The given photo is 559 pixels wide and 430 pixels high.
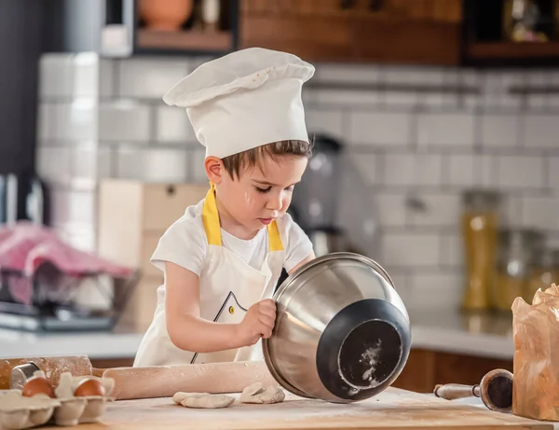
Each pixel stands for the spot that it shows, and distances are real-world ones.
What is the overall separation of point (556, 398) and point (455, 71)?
10.0ft

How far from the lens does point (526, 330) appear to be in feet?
7.14

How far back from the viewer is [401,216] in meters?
5.07

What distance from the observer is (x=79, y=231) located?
15.0ft

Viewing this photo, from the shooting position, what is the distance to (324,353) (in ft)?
6.76

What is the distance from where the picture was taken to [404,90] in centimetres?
504

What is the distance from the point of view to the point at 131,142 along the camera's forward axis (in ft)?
15.2

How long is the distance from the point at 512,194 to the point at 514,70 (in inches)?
15.9

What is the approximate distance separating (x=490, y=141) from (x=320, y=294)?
3.10m

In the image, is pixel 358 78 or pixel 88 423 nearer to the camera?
pixel 88 423

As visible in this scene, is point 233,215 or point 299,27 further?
point 299,27

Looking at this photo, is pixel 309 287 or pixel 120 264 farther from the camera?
pixel 120 264

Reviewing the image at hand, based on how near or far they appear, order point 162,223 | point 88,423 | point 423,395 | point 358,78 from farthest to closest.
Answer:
point 358,78 > point 162,223 > point 423,395 > point 88,423

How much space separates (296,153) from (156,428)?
684 mm

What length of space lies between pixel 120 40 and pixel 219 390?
213 centimetres

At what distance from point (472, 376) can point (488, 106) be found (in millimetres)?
1246

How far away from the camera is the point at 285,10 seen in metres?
4.44

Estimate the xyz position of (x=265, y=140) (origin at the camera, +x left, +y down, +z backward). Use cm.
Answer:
(2, -11, -242)

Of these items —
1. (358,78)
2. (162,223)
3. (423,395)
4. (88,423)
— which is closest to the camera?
(88,423)

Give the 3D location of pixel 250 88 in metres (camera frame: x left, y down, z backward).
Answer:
(0.04, -0.19, -2.40)

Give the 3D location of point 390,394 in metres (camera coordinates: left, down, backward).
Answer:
(-0.17, 0.27, -2.36)

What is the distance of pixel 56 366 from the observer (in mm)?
2238

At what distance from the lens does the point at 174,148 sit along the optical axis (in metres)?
4.70
